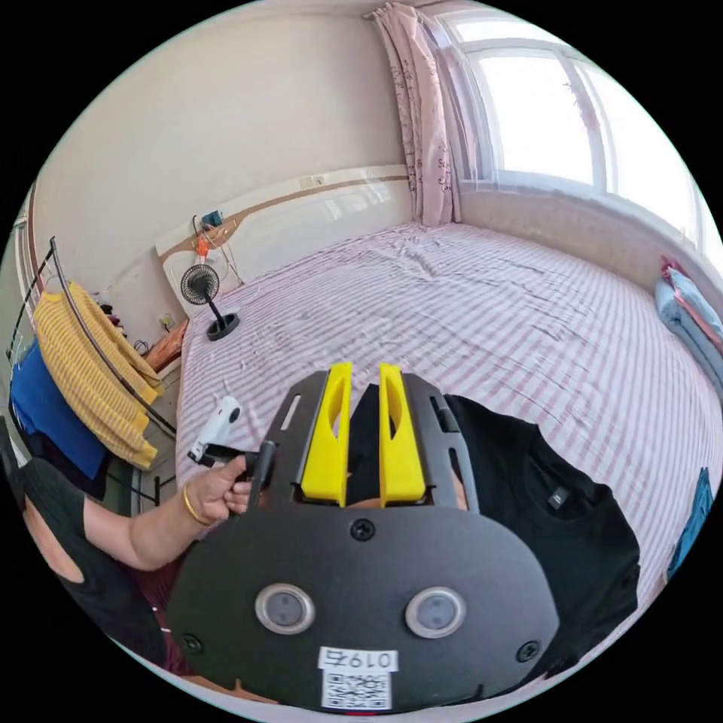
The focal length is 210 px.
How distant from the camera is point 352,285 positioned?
96.9 centimetres

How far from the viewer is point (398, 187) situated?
1.509 meters

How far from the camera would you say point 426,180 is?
1.357 metres

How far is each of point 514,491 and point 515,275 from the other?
90.9 centimetres

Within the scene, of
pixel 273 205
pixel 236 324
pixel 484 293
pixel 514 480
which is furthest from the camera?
pixel 273 205

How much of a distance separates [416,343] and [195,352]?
100.5 centimetres

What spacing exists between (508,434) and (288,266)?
156.3 centimetres

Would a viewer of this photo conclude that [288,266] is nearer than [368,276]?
No

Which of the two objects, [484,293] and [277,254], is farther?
[277,254]

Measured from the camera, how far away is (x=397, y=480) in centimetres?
6.2

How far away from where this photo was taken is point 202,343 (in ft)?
2.901

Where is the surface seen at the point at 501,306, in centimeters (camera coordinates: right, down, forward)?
(47.8, -21.2, 62.9)

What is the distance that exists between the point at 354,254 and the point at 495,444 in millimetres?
1363

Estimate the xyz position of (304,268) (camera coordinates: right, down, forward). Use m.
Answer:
(-0.403, -0.662, 1.301)

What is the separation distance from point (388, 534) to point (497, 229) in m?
2.112

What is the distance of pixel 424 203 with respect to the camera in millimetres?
1535

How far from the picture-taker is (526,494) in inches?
9.99

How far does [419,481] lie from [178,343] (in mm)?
1421

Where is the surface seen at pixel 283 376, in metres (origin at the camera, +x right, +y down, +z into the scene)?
(-0.243, 0.029, 0.606)

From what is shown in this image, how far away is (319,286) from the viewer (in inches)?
40.78

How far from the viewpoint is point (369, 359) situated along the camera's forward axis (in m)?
0.583

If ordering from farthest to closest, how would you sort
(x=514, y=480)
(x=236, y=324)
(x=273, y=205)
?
(x=273, y=205) > (x=236, y=324) > (x=514, y=480)

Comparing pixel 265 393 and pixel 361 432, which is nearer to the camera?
pixel 361 432
